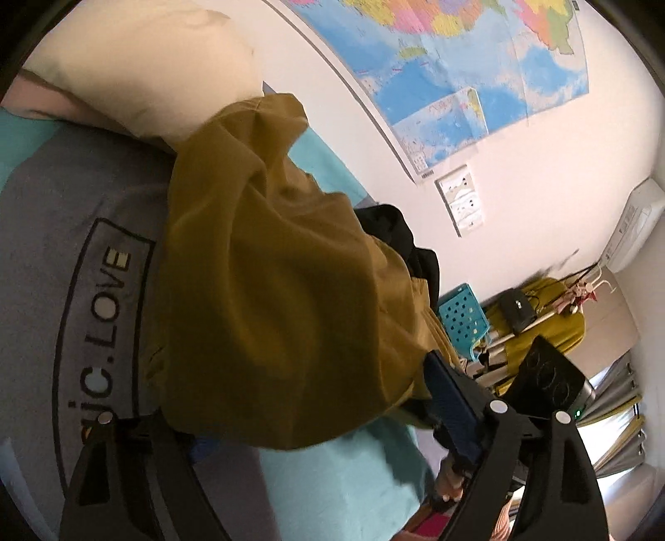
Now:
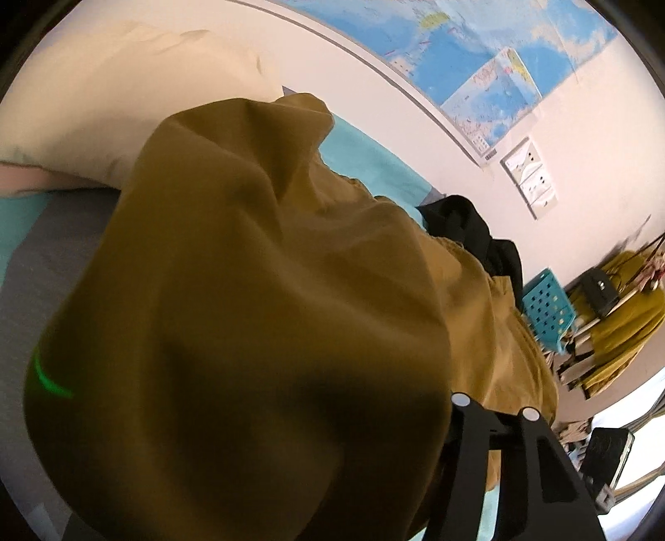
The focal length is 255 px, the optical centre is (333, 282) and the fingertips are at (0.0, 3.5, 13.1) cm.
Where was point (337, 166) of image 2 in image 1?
[296, 160]
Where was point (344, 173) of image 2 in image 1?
[301, 167]
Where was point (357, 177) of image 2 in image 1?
[310, 172]
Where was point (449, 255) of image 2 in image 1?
[377, 248]
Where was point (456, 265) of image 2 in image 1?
[383, 257]
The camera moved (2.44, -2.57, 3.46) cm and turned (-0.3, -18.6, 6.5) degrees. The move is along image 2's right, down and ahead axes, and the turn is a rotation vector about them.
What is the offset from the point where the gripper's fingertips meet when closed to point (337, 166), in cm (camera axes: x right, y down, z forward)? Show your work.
In image 1: (296, 160)
Lens distortion: too large to triangulate
Depth by eye: about 31.3 cm
Right of the camera: about 0.5 cm
Down from the camera: about -15.4 cm
Offset = (right, down, depth) - fingertips = (0.5, -15.4, 31.3) - (0.0, 3.5, 13.1) = (0.5, -18.9, 18.2) cm
Between the fingers? no
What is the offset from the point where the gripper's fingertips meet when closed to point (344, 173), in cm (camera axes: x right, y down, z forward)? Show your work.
In image 1: (301, 167)
Lens distortion: too large to triangulate
Depth by eye: about 32.0 cm
Right of the camera: about 1.5 cm
Down from the camera: about -14.6 cm
Offset = (right, down, depth) - fingertips = (1.5, -14.6, 32.0) - (0.0, 3.5, 13.1) = (1.5, -18.1, 18.9) cm
Between the fingers? no
